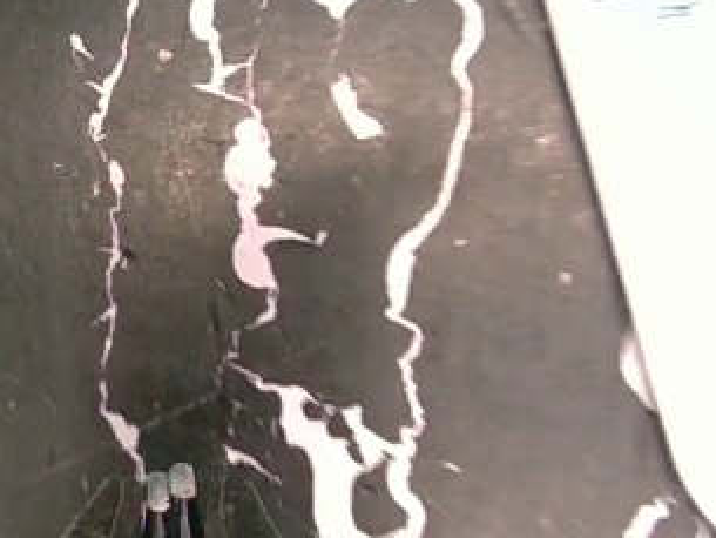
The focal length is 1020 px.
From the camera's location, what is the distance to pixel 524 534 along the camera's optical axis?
181 mm

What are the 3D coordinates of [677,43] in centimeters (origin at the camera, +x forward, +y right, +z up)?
(17.7, 5.1, 3.6)

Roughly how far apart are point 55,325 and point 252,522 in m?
0.050

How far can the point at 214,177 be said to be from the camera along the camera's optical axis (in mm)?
176

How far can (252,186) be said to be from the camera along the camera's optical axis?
0.176 meters

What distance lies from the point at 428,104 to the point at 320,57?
0.020 m

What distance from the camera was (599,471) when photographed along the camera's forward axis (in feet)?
0.594

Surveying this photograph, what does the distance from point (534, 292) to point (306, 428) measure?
0.149 ft

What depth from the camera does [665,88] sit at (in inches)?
6.96

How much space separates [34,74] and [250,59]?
3.7cm

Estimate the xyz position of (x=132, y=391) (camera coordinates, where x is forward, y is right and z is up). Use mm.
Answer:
(176, -40, -22)

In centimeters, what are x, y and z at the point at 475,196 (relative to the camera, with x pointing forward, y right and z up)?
(17.8, 1.9, 1.2)

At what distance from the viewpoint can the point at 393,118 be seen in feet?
0.581

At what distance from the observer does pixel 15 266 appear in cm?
17.4

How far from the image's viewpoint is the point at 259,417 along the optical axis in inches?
6.99

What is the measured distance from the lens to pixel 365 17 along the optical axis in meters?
0.176

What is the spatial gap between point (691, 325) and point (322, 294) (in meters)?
0.062

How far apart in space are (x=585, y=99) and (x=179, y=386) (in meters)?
0.083
